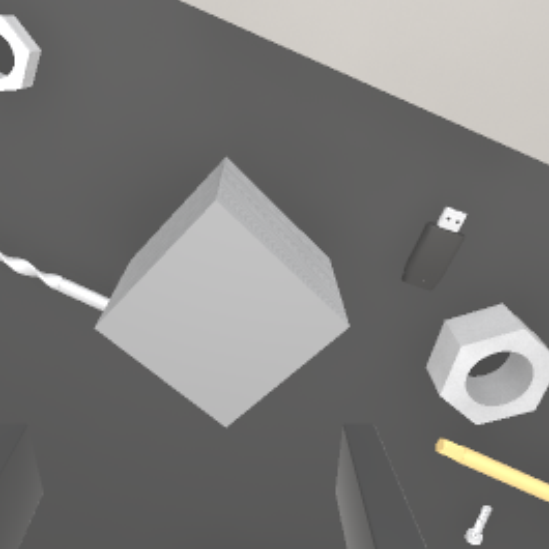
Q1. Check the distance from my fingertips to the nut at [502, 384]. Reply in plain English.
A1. Measured from the fingertips, the nut at [502, 384] is 0.163 meters away.

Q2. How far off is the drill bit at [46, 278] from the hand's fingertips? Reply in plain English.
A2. The distance from the fingertips to the drill bit at [46, 278] is 0.130 meters.

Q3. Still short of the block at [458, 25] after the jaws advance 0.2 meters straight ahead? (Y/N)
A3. N

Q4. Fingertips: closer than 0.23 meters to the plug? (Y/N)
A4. Y

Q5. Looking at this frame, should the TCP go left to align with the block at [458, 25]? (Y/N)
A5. N

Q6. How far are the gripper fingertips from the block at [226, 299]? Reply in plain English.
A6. Right now, the block at [226, 299] is 0.063 meters from the gripper tips.

